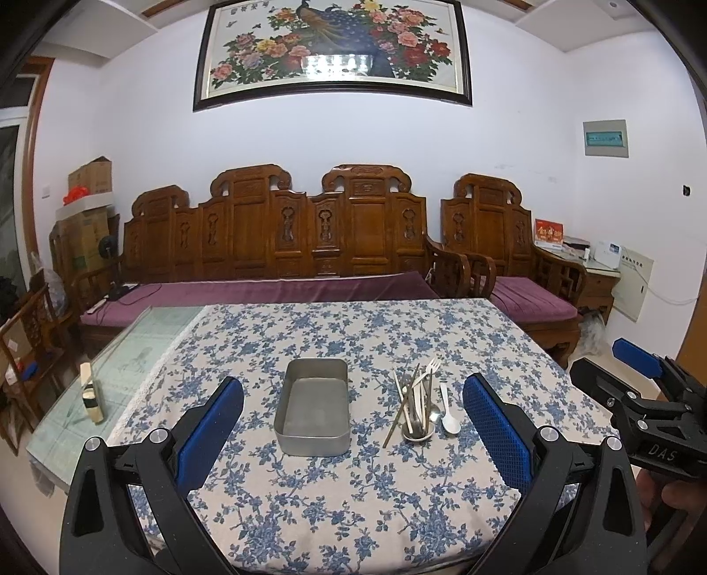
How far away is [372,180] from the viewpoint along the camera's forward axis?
1.47 metres

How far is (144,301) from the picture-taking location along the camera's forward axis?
1.20 meters

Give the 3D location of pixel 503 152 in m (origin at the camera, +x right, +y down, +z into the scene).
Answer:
(1.015, -1.000, 1.423)

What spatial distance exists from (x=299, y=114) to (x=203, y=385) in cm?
152.2

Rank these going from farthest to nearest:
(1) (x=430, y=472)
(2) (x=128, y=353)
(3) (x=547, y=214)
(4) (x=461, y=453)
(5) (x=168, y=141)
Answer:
(3) (x=547, y=214) → (5) (x=168, y=141) → (2) (x=128, y=353) → (4) (x=461, y=453) → (1) (x=430, y=472)

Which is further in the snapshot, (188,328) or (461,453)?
(188,328)

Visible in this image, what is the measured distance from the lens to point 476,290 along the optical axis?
1.15 m

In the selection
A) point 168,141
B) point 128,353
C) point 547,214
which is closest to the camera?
point 128,353

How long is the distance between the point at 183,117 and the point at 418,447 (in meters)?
2.09

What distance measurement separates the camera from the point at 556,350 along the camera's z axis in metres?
1.22

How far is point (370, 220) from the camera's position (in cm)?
152.3

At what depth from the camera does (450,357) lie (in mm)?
643

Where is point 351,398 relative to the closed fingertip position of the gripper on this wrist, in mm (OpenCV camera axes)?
(-2, 160, 388)

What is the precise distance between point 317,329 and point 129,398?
1.817 ft

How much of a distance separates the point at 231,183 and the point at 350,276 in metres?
0.93

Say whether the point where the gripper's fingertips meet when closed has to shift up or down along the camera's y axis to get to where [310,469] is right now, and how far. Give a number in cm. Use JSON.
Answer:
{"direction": "down", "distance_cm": 22.8}

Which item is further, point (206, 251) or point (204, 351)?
point (206, 251)

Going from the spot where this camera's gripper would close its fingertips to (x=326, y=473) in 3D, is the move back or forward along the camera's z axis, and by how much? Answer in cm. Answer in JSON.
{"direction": "forward", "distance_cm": 22.8}

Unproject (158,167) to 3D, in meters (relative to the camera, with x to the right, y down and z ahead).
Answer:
(-1.341, -0.920, 1.346)

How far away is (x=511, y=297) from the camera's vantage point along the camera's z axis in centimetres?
119.4

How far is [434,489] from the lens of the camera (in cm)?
32.3

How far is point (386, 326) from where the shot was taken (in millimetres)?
789

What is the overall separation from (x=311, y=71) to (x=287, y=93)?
0.20 meters

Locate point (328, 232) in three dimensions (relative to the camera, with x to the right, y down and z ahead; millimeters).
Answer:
(-143, -390, 1522)

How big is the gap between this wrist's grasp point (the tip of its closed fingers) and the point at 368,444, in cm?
35.2

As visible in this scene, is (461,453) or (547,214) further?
(547,214)

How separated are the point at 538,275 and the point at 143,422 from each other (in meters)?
2.03
